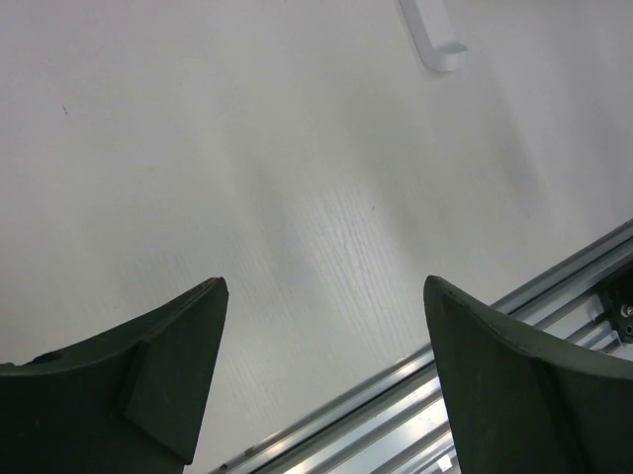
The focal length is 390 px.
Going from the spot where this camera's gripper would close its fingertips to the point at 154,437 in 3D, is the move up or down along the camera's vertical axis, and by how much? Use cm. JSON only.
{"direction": "down", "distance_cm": 2.7}

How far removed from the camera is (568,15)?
412 millimetres

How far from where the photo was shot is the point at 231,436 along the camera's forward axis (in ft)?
0.920

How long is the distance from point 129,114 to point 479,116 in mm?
304

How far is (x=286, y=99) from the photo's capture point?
1.020 feet

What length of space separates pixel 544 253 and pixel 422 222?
0.141 m

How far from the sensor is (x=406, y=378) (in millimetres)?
328

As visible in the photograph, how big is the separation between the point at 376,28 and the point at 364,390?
0.313 metres

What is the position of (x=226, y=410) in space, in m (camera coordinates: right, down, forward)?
(-0.070, 0.126, 0.281)

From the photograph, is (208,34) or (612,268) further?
(612,268)

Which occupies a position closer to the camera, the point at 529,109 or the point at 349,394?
the point at 349,394

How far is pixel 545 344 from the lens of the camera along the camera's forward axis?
0.276 ft

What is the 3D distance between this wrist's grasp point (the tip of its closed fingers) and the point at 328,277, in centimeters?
16.2

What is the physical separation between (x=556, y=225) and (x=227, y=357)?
33.9cm

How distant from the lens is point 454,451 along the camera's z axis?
0.332 metres

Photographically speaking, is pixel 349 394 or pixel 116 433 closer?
pixel 116 433

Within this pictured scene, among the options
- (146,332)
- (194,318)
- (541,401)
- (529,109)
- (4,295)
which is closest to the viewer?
(541,401)

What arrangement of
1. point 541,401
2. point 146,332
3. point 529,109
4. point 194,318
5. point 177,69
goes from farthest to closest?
point 529,109
point 177,69
point 194,318
point 146,332
point 541,401

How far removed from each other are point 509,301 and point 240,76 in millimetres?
312

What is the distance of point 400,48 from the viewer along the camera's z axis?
13.63 inches

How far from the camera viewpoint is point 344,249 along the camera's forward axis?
31.7 cm

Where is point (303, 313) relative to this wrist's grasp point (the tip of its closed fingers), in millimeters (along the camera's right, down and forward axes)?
(-15, 40, 154)

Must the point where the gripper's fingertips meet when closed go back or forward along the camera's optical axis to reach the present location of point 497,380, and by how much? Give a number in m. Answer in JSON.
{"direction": "back", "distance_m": 0.063}

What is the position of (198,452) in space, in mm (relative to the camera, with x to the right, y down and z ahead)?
(-88, 154, 273)

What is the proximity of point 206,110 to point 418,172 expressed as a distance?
7.29 inches

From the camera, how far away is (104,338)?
3.48 inches

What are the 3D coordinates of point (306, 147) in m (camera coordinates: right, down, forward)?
(-0.013, -0.073, 0.313)
